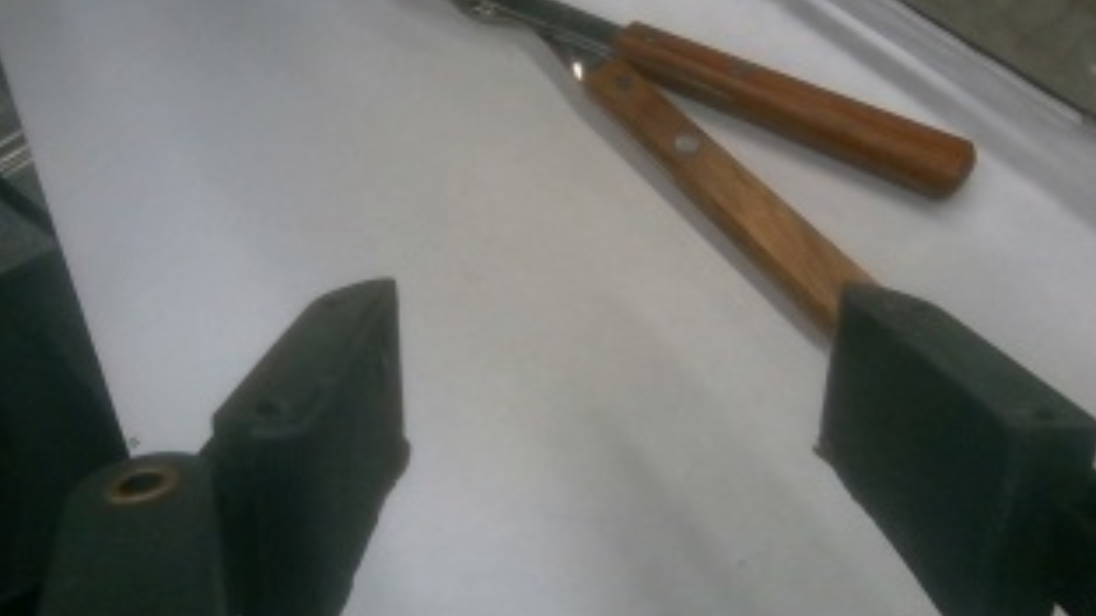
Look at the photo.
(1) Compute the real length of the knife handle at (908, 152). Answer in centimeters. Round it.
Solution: 10
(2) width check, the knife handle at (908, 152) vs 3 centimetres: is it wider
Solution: Nope.
